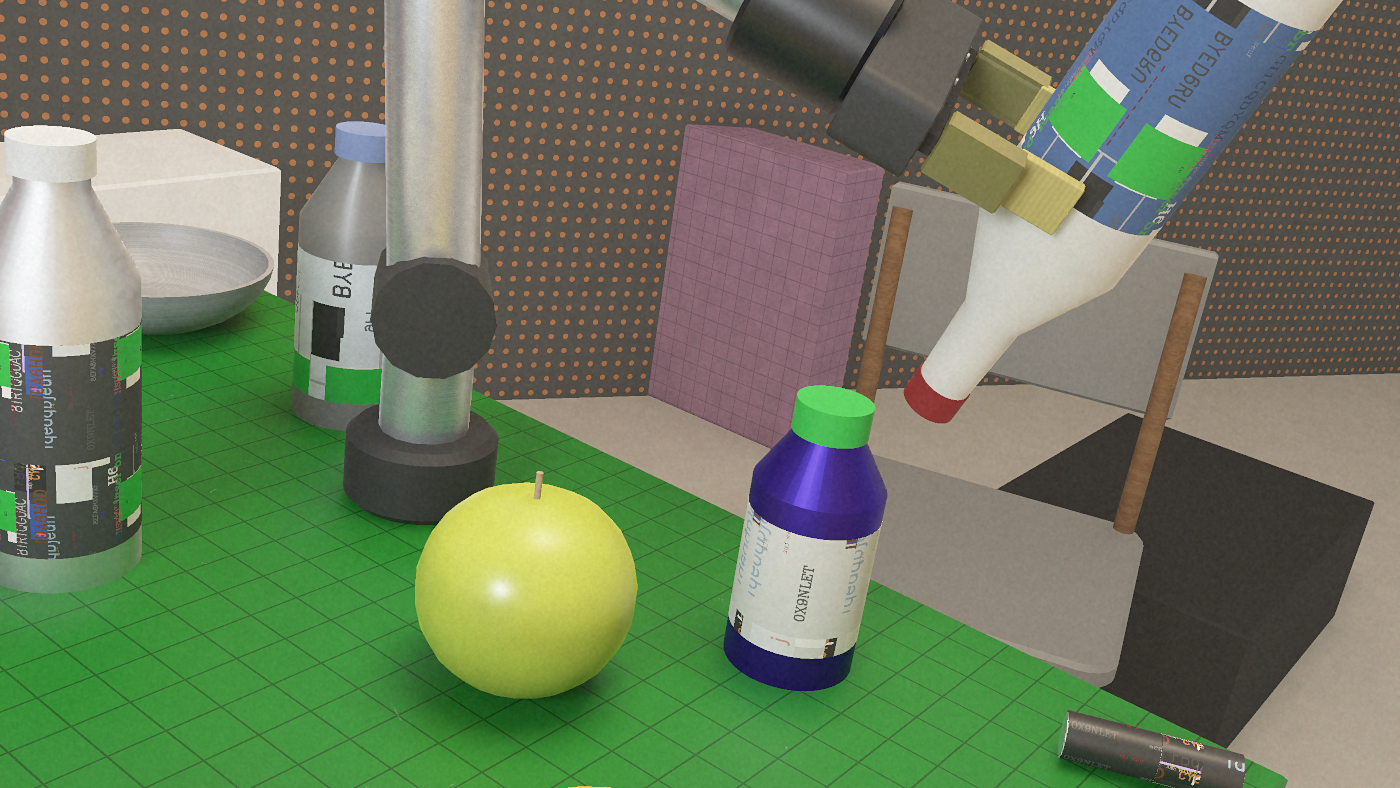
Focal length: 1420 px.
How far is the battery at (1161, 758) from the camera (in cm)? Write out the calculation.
Physical size ≈ 6.7 cm
Endpoints: (1060, 733), (1243, 779)
Size in pixels = sqrt((1243 - 1060)^2 + (779 - 733)^2) = 189 px
Distance = focal length * physical size / size in pixels = 1420 * 6.7 / 189 = 50.3 cm
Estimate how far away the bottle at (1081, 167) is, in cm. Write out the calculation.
Physical size ≈ 7.3 cm
Endpoints: (1030, 127), (1158, 229)
Size in pixels = sqrt((1158 - 1030)^2 + (229 - 127)^2) = 164 px
Distance = focal length * physical size / size in pixels = 1420 * 7.3 / 164 = 63.2 cm
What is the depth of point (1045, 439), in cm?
344.1
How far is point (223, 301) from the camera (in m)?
0.774
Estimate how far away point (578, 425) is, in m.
3.113
